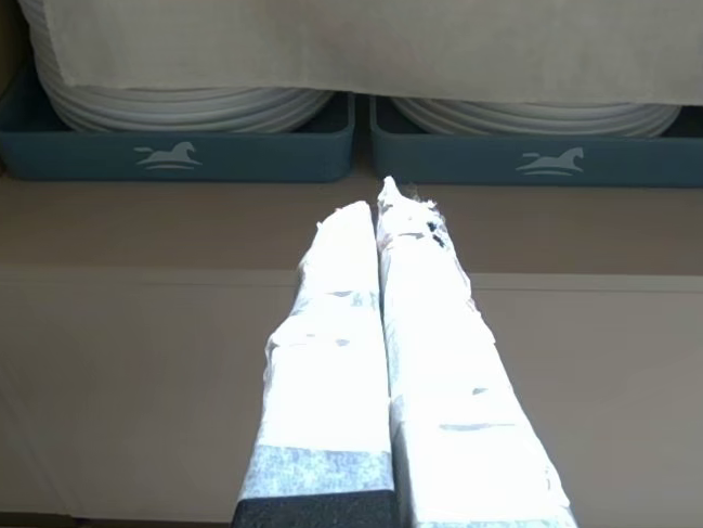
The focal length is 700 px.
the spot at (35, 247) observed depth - 43.7 centimeters
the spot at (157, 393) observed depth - 50.1 centimeters
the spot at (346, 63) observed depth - 42.7 centimeters
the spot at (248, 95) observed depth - 45.3 centimeters
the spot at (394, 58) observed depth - 41.6 centimeters
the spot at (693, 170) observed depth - 48.0 centimeters
